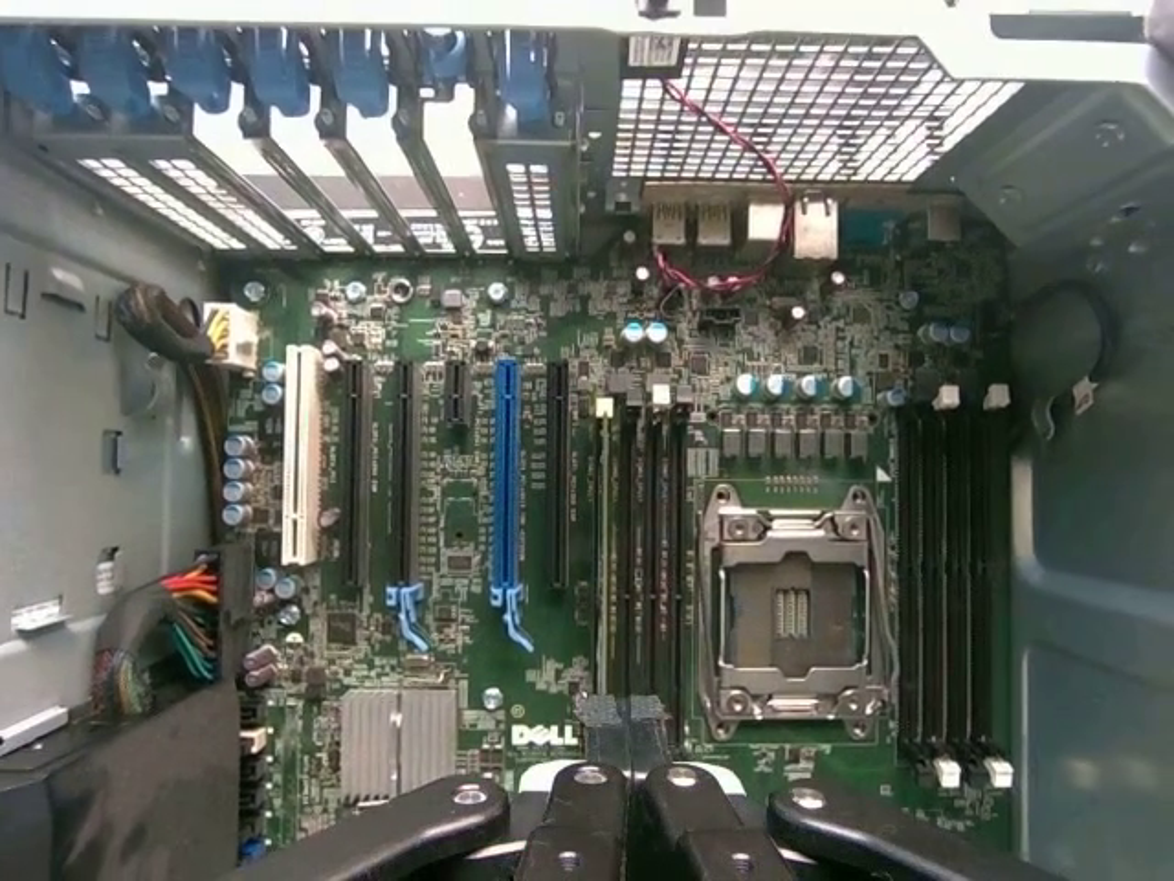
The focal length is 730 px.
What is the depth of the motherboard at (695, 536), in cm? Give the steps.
Real span ≈ 30.3 cm
Edge pixels: (256, 542), (999, 532)
Span in pixels = √((999 - 256)² + (542 - 532)²) = 743 px
Distance = focal length · real span / span in pixels = 730 · 30.3 / 743 = 29.8 cm
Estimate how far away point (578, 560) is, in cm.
29.4
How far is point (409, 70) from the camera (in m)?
0.184
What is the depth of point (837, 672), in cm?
28.9
